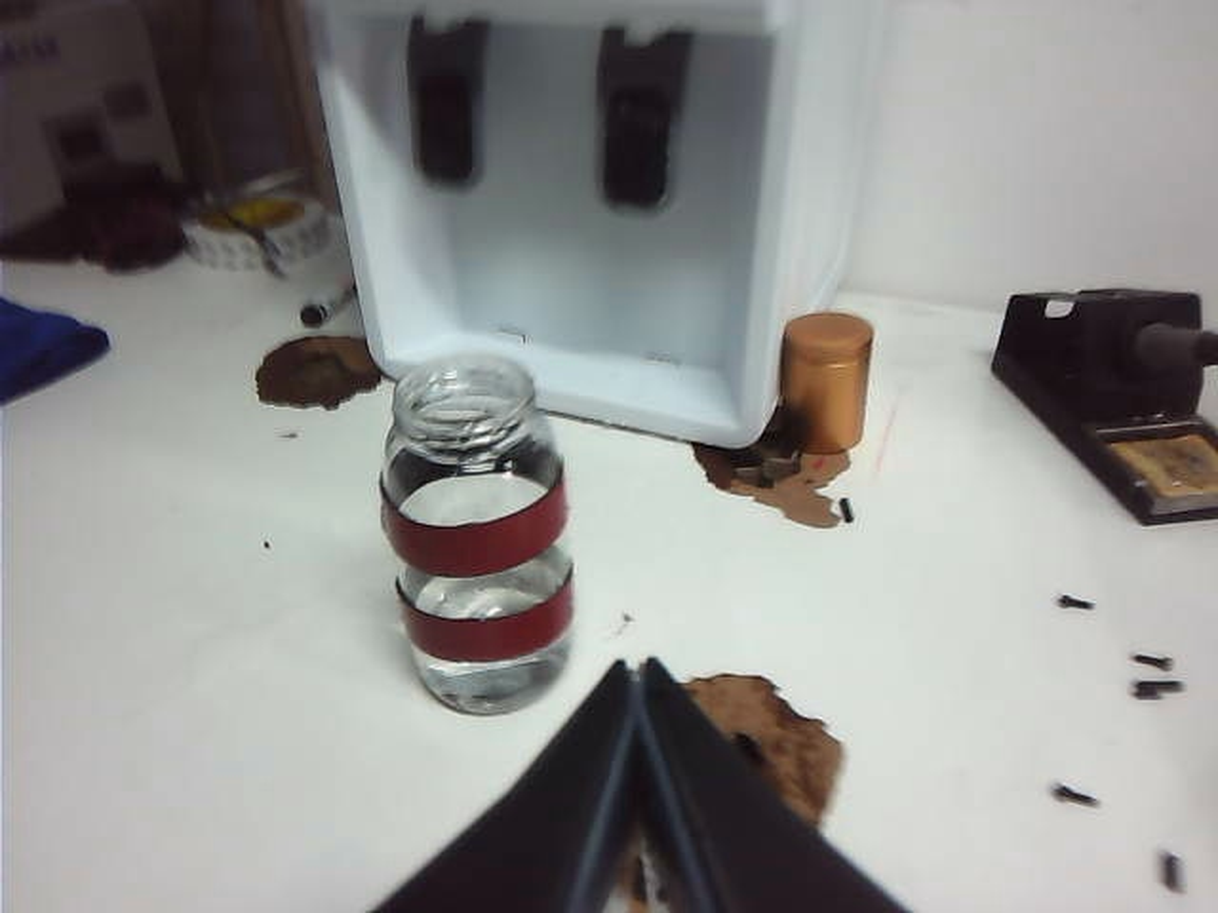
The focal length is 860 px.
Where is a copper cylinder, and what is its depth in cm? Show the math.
Location: (826, 347)
Opposite edges: (816, 451), (831, 313)
Span in pixels = √((831 - 816)² + (451 - 313)²) = 139 px
Physical span ≈ 7.6 cm
Distance from the camera = focal length · physical span / span in pixels = 860 · 7.6 / 139 = 47.0 cm
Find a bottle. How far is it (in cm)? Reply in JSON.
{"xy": [471, 476], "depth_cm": 27.8}
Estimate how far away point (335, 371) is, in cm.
56.0
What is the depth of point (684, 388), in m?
0.492
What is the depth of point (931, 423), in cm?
50.3
